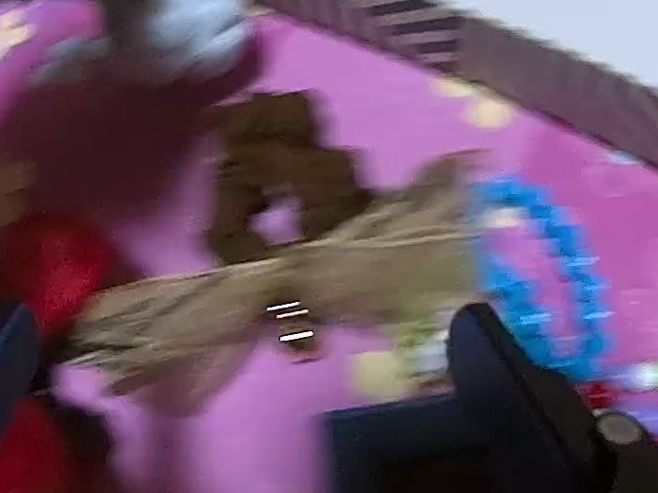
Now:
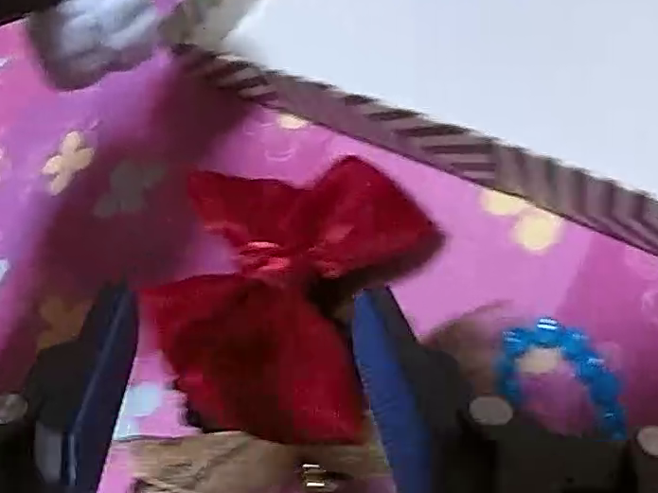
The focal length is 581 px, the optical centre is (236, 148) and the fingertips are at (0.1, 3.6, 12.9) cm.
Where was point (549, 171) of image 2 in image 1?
[510, 45]
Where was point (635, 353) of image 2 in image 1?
[587, 217]
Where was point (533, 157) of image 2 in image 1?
[497, 30]
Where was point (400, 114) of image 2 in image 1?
out of view
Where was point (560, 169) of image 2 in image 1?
[522, 42]
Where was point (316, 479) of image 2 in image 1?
[294, 327]
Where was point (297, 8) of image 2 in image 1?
out of view
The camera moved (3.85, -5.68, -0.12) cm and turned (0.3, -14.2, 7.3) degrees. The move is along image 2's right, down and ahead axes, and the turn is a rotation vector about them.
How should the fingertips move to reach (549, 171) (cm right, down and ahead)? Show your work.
In image 1: (510, 45)
Lens distortion: too large to triangulate
Depth by eye ≈ 15.5 cm
Right of the camera ≈ 9.3 cm
Down from the camera ≈ 0.7 cm
From the fingertips = (right, down, depth) − fingertips = (9.3, 0.7, 15.5) − (0.1, 3.6, 12.9) = (9.2, -2.9, 2.6) cm
Between the fingers? no
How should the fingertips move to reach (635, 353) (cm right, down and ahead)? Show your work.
In image 1: (587, 217)
Lens distortion: too large to triangulate
Depth by eye ≈ 13.9 cm
Right of the camera ≈ 12.3 cm
Down from the camera ≈ 6.3 cm
From the fingertips = (right, down, depth) − fingertips = (12.3, 6.3, 13.9) − (0.1, 3.6, 12.9) = (12.2, 2.7, 1.0) cm
Between the fingers? no
